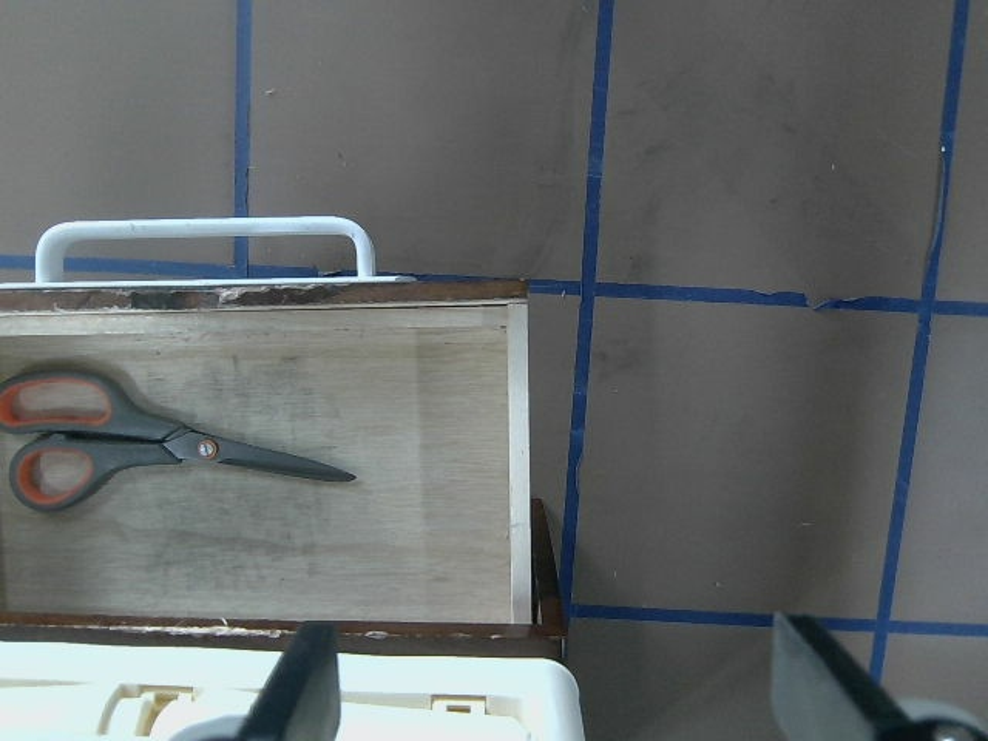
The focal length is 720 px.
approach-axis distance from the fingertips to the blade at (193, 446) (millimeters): 227
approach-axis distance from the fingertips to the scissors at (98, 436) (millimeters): 229
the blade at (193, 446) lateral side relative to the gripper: left
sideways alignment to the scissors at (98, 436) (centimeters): left: 23
